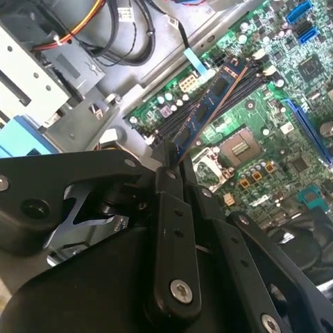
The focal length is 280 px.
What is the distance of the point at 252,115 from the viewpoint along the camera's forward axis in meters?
0.324

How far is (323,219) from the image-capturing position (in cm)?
30.2

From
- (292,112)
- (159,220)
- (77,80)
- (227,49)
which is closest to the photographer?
(159,220)

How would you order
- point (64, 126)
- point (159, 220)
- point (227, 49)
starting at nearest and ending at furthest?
point (159, 220) → point (64, 126) → point (227, 49)

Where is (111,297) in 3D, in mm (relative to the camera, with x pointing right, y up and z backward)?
(-13, -30, -62)

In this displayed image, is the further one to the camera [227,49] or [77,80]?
[227,49]

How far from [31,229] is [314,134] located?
33.4 centimetres

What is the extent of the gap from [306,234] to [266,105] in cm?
15.2

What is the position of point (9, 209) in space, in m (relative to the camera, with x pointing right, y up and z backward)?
(-0.038, -0.010, -0.065)

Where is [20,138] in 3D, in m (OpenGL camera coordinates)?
(-0.098, 0.019, -0.181)

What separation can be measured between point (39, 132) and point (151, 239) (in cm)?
14.3

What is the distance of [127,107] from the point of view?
1.090ft

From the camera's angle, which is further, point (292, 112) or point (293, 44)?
point (292, 112)

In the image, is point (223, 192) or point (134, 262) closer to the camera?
point (134, 262)

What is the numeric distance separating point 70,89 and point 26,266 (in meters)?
0.277

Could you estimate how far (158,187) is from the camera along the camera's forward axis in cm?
10.7

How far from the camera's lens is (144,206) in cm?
10.8

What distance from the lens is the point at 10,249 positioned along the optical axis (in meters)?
0.065

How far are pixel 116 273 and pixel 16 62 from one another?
0.515 ft

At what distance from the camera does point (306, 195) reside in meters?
0.363

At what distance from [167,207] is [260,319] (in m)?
0.041

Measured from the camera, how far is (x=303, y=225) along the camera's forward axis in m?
0.316

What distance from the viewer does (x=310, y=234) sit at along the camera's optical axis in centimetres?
30.0
